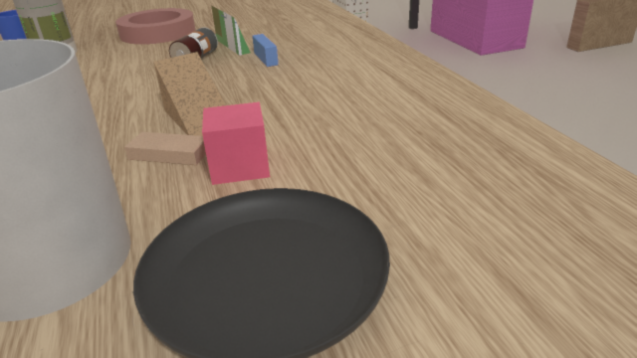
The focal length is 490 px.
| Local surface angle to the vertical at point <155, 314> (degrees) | 55 |
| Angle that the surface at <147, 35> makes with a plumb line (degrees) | 0 |
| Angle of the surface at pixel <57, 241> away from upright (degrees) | 1 |
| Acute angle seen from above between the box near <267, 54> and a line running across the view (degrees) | 69 |
